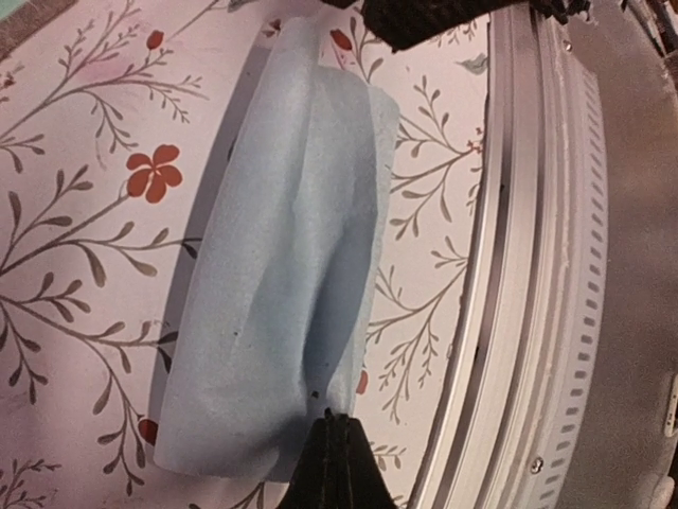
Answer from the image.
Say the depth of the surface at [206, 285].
about 8.7 centimeters
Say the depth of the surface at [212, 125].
about 10.4 centimeters
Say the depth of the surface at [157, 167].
about 9.7 centimeters
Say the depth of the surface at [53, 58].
about 8.2 centimeters
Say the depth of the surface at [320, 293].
about 10.4 centimeters
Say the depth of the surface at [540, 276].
about 16.2 centimeters
